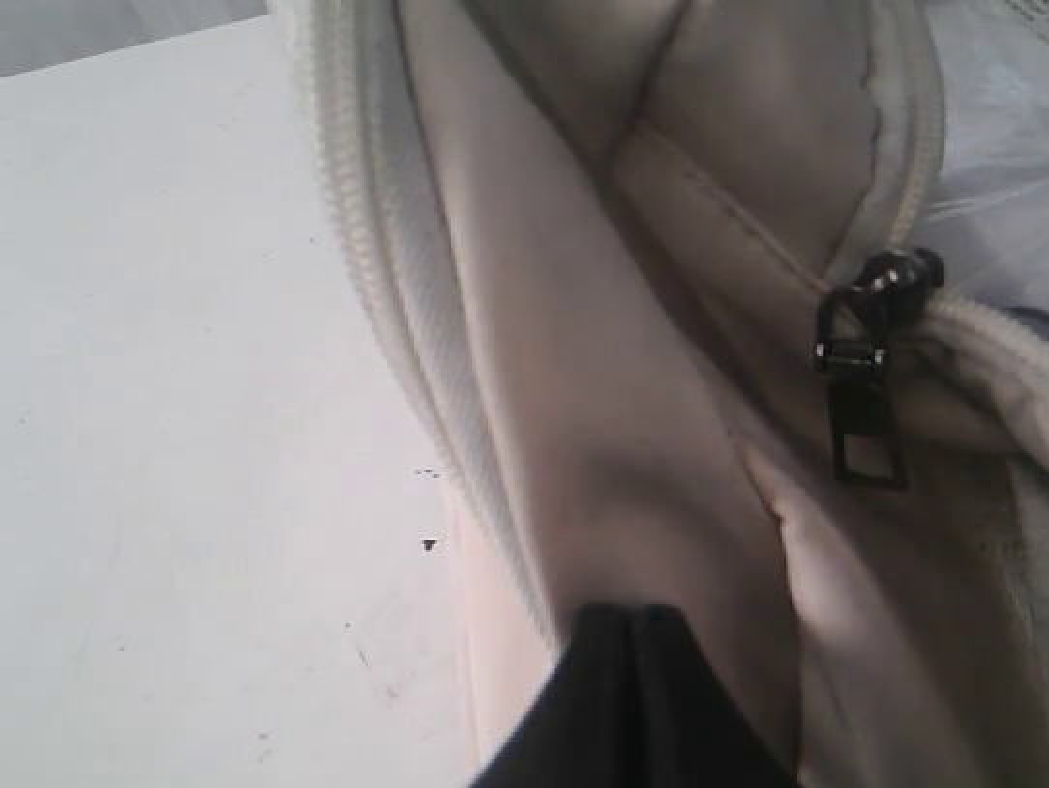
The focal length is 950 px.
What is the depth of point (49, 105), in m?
0.605
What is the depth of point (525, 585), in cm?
11.0
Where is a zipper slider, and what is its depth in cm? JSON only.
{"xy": [897, 281], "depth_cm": 12.1}
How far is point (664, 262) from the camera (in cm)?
13.4
